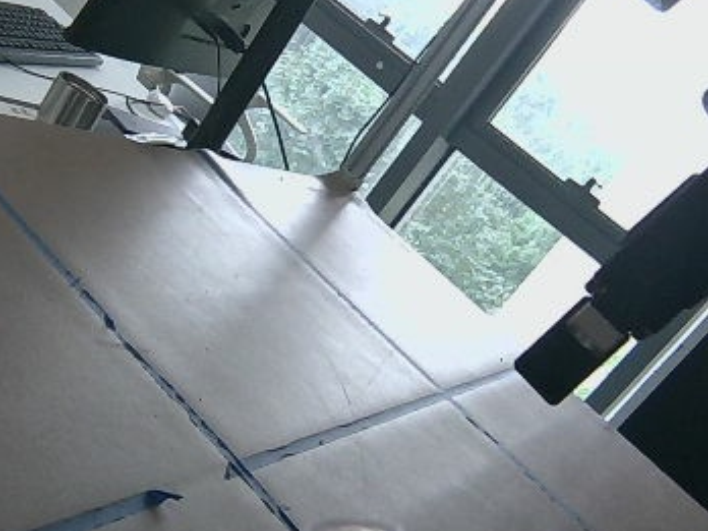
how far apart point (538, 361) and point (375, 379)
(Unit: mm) 532
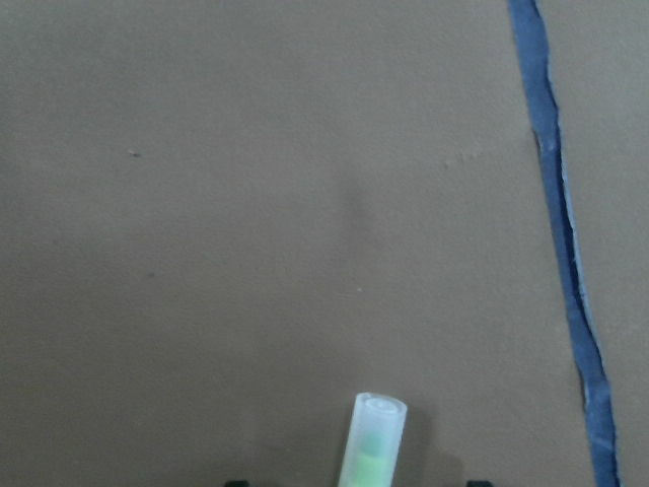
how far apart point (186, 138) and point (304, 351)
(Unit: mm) 75
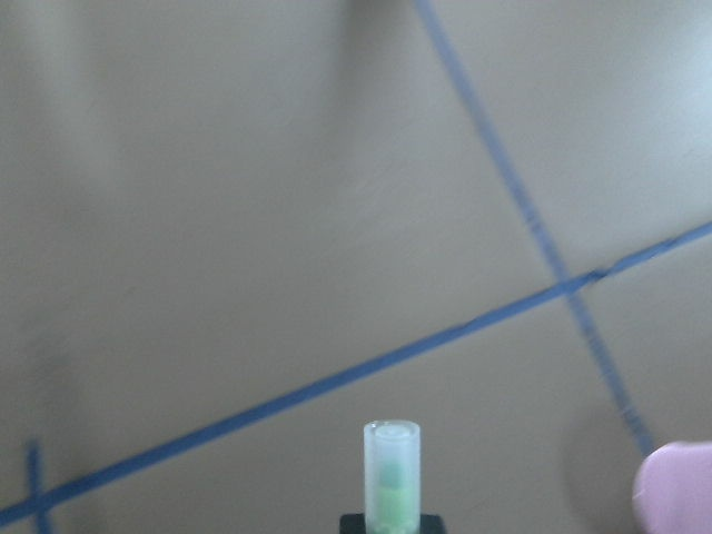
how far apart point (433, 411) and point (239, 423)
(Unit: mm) 132
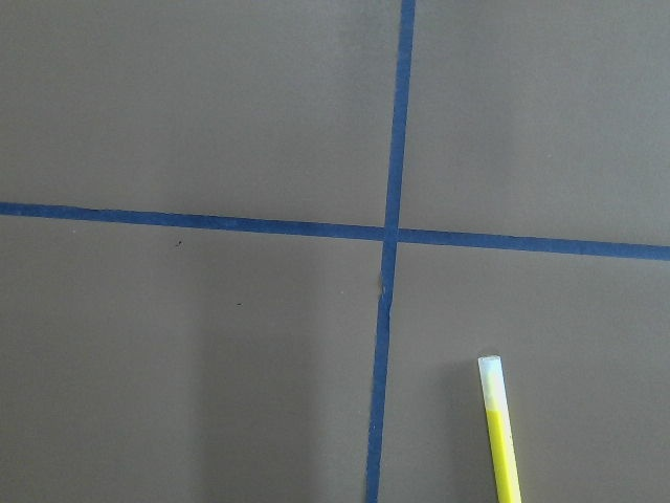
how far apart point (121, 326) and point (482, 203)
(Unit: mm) 286
